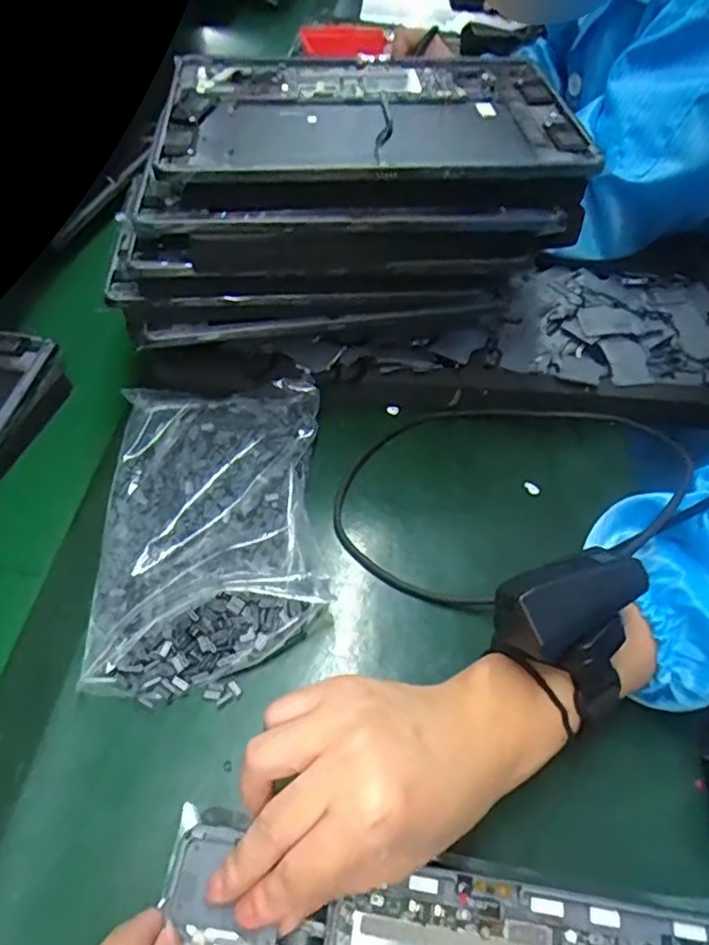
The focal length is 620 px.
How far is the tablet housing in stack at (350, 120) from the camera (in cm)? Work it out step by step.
Endpoints: (158, 134), (587, 134)
Real size ≈ 27.3 cm
Apparent size = 587 - 158 = 429 px
Depth = focal length × real size / apparent size = 620 × 27.3 / 429 = 39.5 cm
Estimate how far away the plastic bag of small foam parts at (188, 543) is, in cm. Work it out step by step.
Endpoints: (217, 399), (217, 703)
Real size ≈ 19.9 cm
Apparent size = 703 - 399 = 304 px
Depth = focal length × real size / apparent size = 620 × 19.9 / 304 = 40.6 cm
